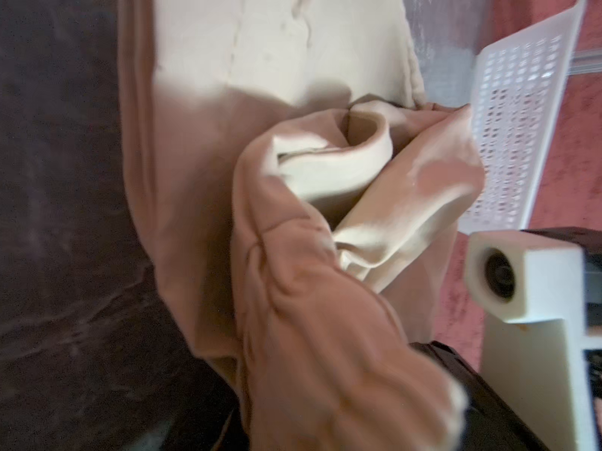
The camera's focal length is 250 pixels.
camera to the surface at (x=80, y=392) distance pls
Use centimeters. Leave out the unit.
6.1
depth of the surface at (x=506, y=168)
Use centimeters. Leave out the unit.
41.4
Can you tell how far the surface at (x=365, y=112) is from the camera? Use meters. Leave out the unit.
0.102
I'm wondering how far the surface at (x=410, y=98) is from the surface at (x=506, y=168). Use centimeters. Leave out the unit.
37.7
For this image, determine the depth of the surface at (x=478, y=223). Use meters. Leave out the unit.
0.446
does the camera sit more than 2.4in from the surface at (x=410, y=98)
Yes.
